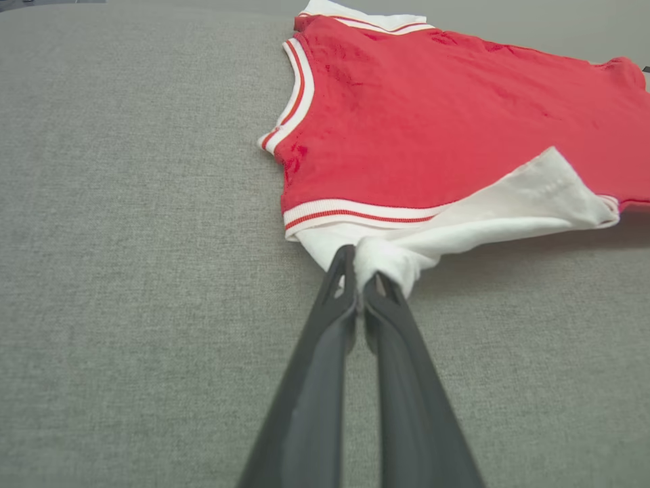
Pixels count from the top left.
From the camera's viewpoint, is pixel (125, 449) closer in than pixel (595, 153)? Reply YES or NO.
YES

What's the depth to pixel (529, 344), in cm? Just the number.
16.7

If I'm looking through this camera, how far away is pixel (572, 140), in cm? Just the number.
25.7

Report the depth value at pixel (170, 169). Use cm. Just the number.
20.2

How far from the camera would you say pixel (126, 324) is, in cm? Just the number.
15.4

